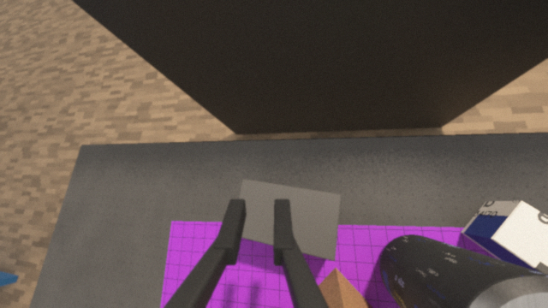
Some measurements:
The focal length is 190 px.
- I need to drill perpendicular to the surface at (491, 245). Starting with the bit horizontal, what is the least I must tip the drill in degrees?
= 0
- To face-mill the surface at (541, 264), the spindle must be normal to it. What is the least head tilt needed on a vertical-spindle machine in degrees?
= 1
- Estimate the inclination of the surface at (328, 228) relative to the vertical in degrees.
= 90
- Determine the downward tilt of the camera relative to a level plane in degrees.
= 70
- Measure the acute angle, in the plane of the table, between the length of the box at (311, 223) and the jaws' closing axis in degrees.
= 10
